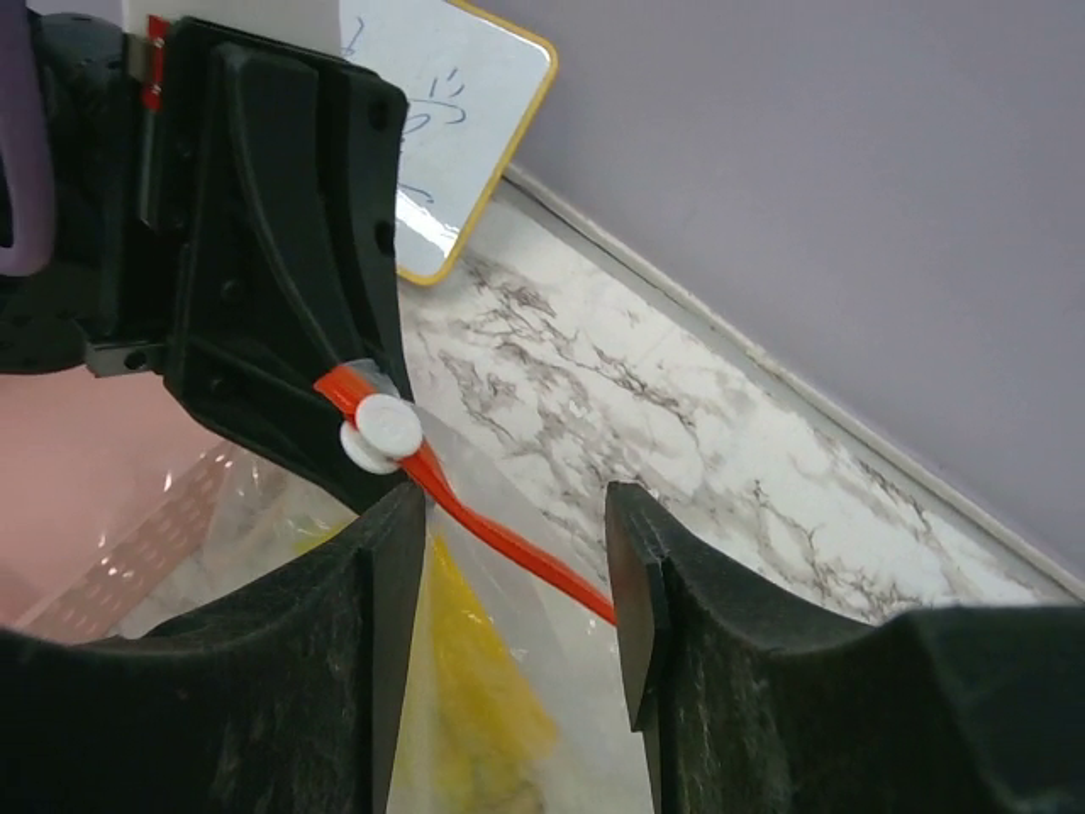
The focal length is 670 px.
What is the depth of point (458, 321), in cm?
53.1
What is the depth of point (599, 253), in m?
0.600
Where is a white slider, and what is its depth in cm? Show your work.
Position in the image: (385, 436)
Opposite edges: (353, 462), (409, 405)
Size in pixels = √((409 − 353)² + (462 − 405)²) = 80 px
Physical size ≈ 2.0 cm
Distance from the camera = focal length × physical size ÷ size in pixels = 670 × 2.0 ÷ 80 = 16.8 cm
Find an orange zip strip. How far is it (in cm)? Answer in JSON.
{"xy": [344, 385], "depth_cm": 16.1}
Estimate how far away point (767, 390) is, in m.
0.546
